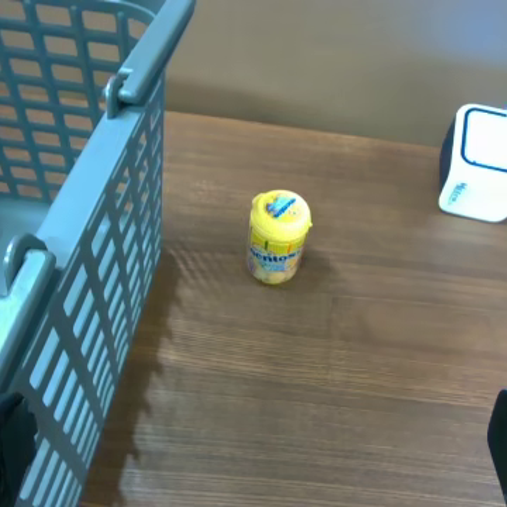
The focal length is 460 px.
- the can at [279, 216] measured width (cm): 5.2
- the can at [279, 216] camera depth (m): 0.421
